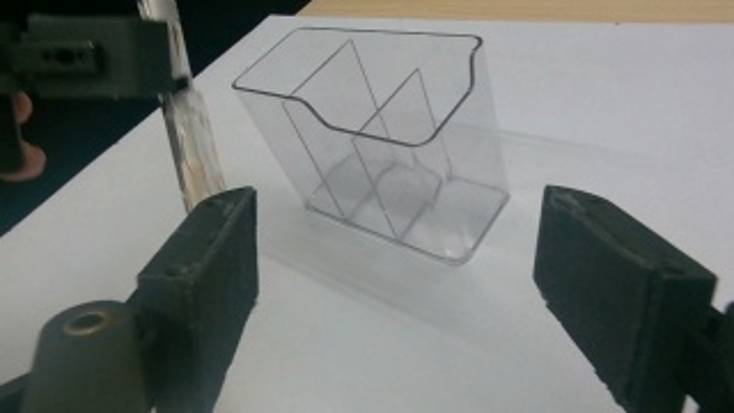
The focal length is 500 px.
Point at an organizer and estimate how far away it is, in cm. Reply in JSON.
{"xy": [397, 175], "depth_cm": 23.2}
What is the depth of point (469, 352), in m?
0.227
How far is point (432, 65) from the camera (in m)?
0.252
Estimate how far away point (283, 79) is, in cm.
29.6
